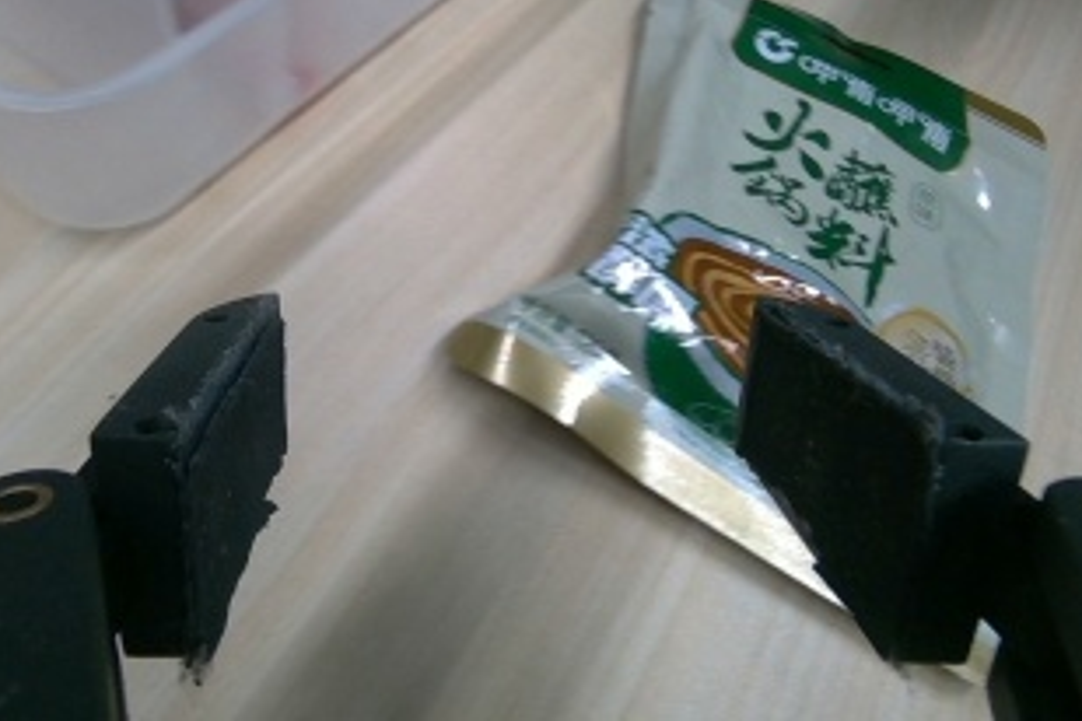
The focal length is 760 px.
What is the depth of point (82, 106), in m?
0.126
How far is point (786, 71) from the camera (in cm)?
21.6
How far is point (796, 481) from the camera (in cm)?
8.5
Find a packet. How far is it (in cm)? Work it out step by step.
Location: (838, 180)
Edges: (631, 187), (1025, 415)
Size in the image = sqrt((1025 - 631)^2 + (415 - 187)^2) = 455 px
True size ≈ 10.9 cm
Distance = focal length * true size / size in the image = 760 * 10.9 / 455 = 18.2 cm
